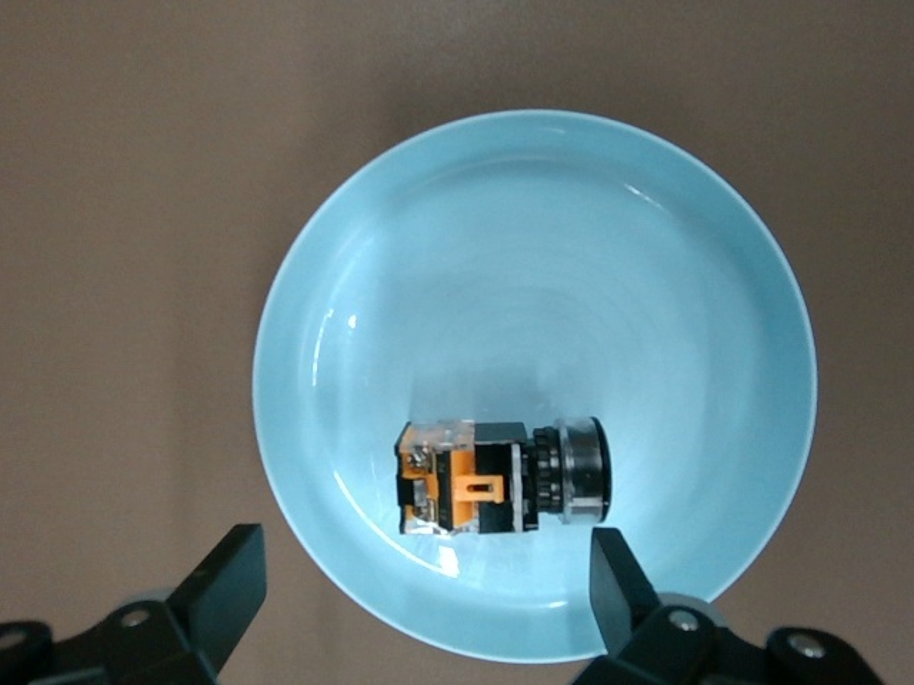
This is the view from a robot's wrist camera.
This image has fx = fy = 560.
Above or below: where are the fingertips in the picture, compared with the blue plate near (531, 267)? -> Below.
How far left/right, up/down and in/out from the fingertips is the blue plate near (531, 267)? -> 3.5 cm to the right; 8.8 cm up; 3.5 cm forward.
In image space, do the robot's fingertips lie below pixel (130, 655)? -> No.
